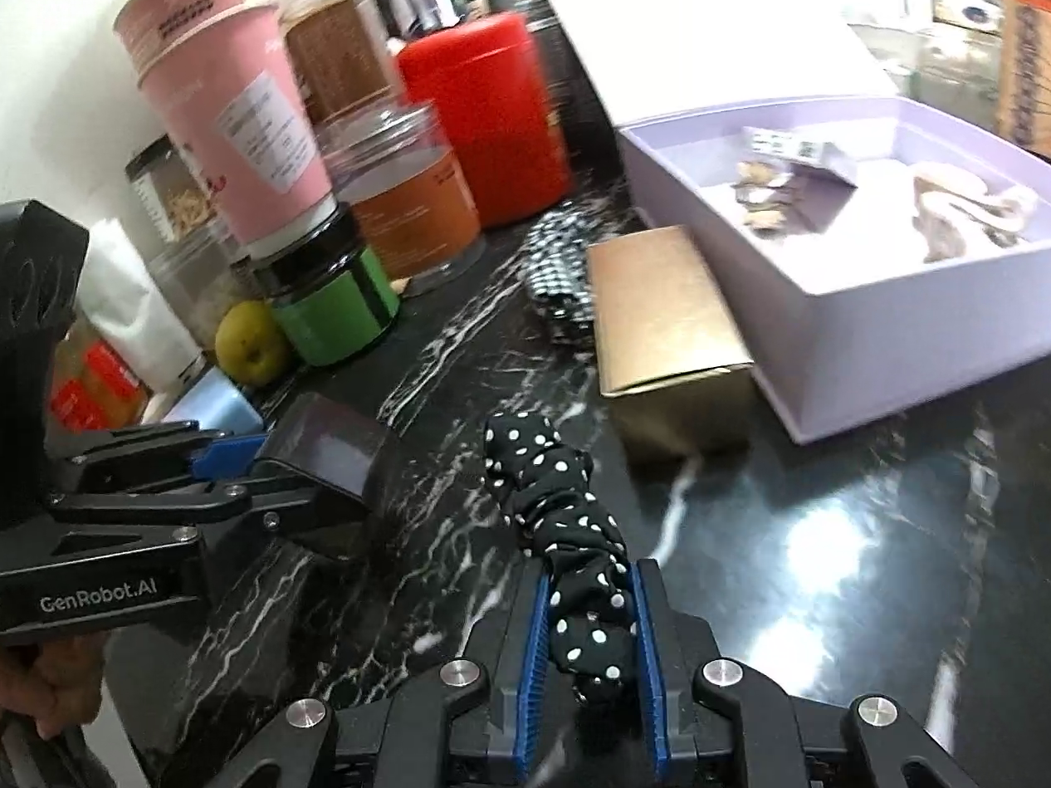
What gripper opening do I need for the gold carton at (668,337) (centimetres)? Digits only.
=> 4.6
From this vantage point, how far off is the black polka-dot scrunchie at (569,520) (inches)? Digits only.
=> 4.9
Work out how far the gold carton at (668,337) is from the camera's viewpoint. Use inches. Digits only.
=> 6.2
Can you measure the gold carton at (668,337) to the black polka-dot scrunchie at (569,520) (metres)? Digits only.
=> 0.068
